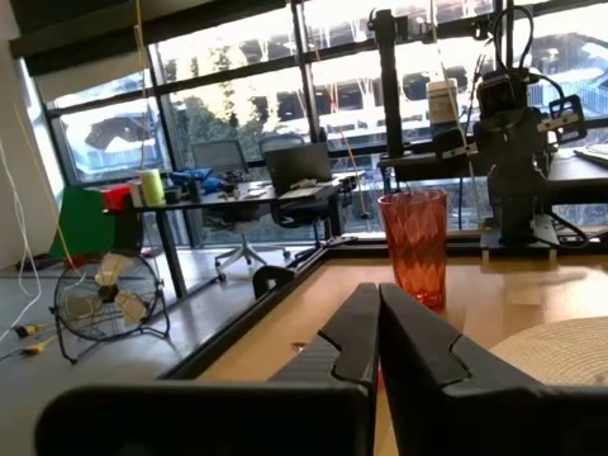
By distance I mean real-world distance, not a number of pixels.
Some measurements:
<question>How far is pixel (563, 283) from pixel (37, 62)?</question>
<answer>505 cm</answer>
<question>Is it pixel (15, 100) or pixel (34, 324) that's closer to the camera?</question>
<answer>pixel (34, 324)</answer>
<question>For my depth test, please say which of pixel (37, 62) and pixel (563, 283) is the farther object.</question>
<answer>pixel (37, 62)</answer>
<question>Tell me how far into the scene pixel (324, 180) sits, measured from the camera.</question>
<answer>241 cm</answer>
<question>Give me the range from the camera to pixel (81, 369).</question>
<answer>243 cm</answer>
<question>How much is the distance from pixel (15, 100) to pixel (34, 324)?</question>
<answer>238 cm</answer>
